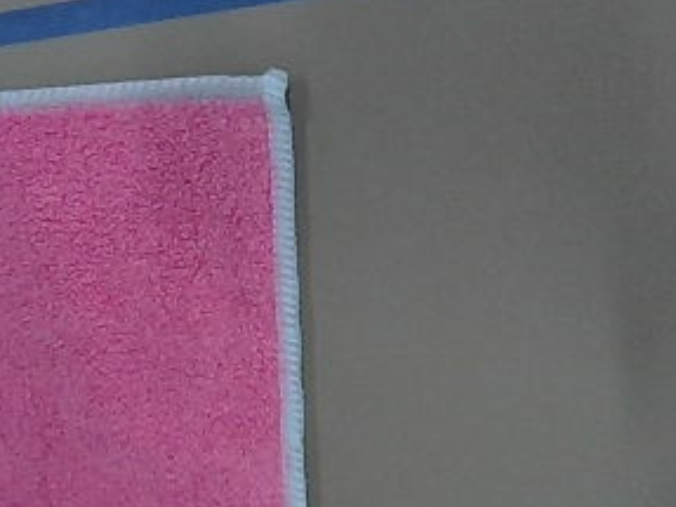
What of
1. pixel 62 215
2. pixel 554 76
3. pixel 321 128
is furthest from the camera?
pixel 62 215

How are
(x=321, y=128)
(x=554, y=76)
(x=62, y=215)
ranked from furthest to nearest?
(x=62, y=215)
(x=321, y=128)
(x=554, y=76)

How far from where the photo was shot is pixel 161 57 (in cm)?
30.7

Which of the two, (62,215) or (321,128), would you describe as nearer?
(321,128)

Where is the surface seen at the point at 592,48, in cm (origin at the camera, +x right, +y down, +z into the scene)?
(6.1, -4.9, 25.9)

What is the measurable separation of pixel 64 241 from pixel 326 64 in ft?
0.314

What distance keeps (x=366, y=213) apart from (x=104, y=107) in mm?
86

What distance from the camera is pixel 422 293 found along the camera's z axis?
0.280m

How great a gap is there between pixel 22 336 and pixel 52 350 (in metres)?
0.012

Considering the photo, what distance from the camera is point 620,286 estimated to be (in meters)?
0.260

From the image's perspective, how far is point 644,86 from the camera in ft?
0.835

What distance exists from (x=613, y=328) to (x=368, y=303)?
6.4 centimetres

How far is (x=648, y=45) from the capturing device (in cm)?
25.3

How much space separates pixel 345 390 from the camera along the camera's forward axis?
29.1 centimetres

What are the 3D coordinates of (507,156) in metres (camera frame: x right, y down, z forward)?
(0.042, -0.024, 0.269)

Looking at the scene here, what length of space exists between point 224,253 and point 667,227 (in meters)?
0.117

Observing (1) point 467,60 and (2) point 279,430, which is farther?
(2) point 279,430

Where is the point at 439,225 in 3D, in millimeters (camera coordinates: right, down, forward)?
(26, -7, 277)

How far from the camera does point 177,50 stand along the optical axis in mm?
304

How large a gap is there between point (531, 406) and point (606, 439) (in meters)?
0.020

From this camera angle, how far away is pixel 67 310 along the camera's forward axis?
1.047 ft

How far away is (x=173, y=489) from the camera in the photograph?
0.309 meters
